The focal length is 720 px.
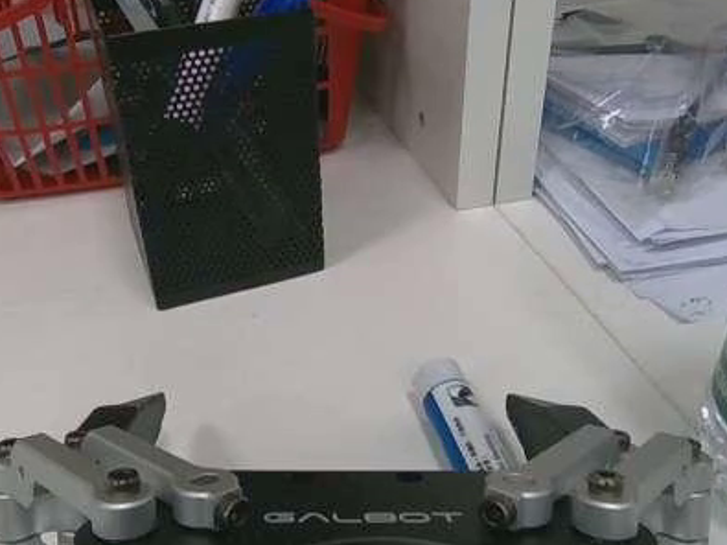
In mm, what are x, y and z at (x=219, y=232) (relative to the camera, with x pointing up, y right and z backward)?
(15, -55, -272)

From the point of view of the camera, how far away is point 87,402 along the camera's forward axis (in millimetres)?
241

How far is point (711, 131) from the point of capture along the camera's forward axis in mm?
333

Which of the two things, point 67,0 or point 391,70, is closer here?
point 67,0

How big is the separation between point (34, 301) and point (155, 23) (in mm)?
123

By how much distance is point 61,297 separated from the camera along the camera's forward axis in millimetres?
290

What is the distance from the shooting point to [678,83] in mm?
339

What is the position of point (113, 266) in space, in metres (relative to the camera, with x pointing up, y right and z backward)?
(0.003, -0.109, -0.307)

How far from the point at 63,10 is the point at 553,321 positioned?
23.2 centimetres

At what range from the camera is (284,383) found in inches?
9.82

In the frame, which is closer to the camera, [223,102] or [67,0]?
[223,102]

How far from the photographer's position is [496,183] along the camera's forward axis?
0.338 meters

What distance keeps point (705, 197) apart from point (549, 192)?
0.210 feet

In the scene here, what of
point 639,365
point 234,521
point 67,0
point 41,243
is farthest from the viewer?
point 41,243

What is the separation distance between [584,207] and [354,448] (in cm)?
16.4

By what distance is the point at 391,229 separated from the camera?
1.079 ft

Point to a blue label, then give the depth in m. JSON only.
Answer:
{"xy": [464, 415], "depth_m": 0.215}

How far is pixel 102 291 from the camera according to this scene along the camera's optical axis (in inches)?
11.49

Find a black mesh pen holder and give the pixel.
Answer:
(219, 155)
